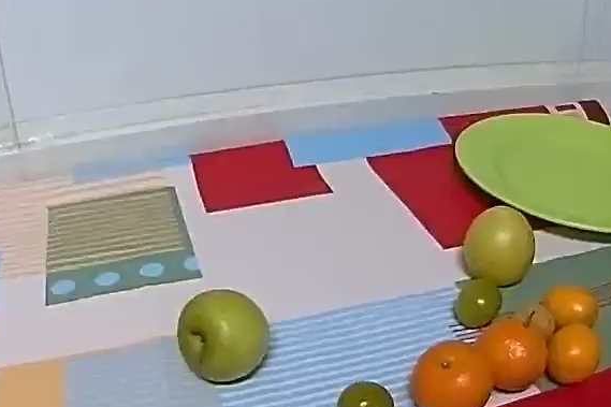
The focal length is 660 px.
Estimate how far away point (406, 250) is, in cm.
45.3
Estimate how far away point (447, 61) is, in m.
0.603
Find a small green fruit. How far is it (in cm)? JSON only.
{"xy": [364, 404], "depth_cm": 30.9}
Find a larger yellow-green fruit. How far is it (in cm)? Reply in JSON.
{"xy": [500, 240], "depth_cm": 39.1}
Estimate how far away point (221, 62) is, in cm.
56.3
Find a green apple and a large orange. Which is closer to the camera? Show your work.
Green apple: at (220, 326), depth ≈ 33.7 cm
Large orange: at (453, 375), depth ≈ 30.4 cm
Compare the depths: 30.4 < 33.7
Closer: large orange
